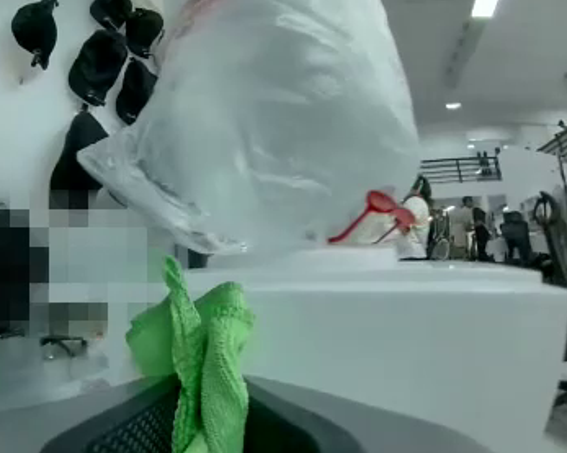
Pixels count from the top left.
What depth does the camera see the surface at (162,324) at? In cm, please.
10.0 centimetres
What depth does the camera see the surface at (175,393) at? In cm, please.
7.8 centimetres
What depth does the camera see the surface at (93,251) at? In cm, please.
50.2 centimetres
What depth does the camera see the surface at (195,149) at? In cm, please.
16.1 centimetres
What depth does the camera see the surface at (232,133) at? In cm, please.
15.4 centimetres
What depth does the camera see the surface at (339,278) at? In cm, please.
12.2 centimetres
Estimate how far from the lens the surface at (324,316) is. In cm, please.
10.5 centimetres
